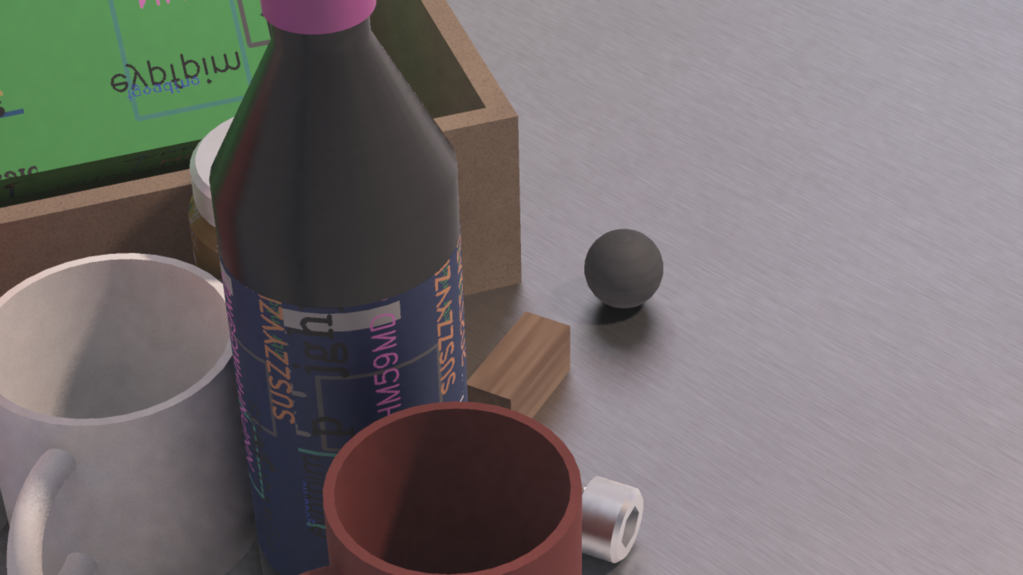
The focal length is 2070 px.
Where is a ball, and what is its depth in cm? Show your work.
Position in the image: (623, 268)
Endpoints: (584, 268), (662, 268)
Size in the image = 662 - 584 = 78 px
Real size ≈ 2.8 cm
Depth = focal length × real size / size in the image = 2070 × 2.8 / 78 = 74.3 cm
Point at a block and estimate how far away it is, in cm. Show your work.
Position in the image: (523, 366)
Endpoints: (496, 346), (553, 390)
Size in the image = √((553 - 496)² + (390 - 346)²) = 72 px
Real size ≈ 2.6 cm
Depth = focal length × real size / size in the image = 2070 × 2.6 / 72 = 74.8 cm
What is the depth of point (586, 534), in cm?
64.9
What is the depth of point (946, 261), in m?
0.78
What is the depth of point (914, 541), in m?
0.67
